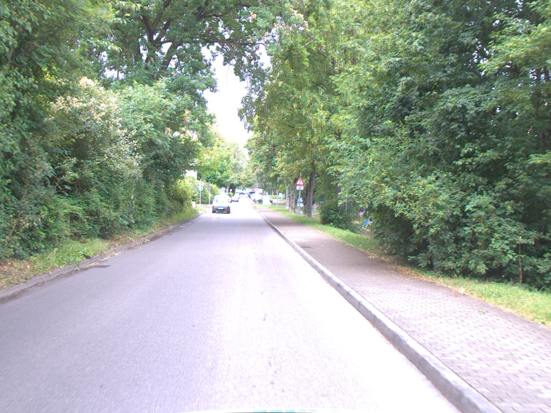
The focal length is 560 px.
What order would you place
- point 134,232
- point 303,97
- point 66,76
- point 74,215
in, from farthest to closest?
point 303,97 → point 134,232 → point 74,215 → point 66,76

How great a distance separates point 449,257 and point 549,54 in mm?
4267

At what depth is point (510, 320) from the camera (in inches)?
280

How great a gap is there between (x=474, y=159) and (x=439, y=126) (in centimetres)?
183

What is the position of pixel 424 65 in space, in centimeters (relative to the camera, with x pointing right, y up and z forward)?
(292, 263, 1095)

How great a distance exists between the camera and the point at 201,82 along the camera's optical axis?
76.0 ft

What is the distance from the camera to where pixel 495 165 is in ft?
35.4

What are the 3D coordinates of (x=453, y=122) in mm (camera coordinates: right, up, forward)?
(3445, 1556, 10827)

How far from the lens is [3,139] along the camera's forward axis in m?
8.39

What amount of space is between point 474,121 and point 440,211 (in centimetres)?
176

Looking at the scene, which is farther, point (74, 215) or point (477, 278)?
point (74, 215)

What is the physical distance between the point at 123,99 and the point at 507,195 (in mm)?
11983

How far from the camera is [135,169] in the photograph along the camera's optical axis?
17623 millimetres

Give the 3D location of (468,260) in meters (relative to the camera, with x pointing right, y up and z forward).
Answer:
(3.81, -1.01, 11.03)

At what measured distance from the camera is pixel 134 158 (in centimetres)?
1928

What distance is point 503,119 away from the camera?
10.4 m

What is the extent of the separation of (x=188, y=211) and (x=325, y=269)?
3329cm

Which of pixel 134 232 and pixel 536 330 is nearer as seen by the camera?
pixel 536 330

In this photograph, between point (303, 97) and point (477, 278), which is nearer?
point (477, 278)

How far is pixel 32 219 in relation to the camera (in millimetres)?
11024

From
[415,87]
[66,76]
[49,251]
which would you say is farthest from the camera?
[49,251]

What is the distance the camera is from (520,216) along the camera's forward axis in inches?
426

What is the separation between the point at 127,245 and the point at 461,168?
36.8 ft
